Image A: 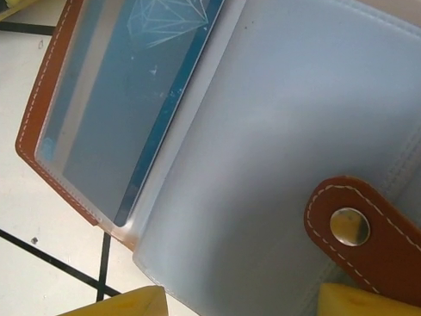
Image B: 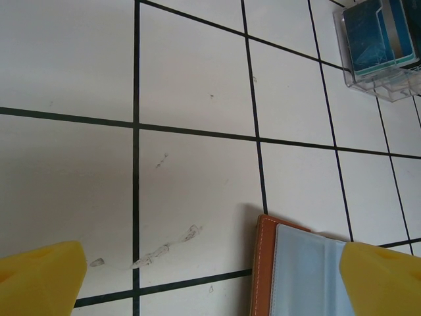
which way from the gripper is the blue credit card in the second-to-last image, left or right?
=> left
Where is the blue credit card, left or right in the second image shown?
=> right
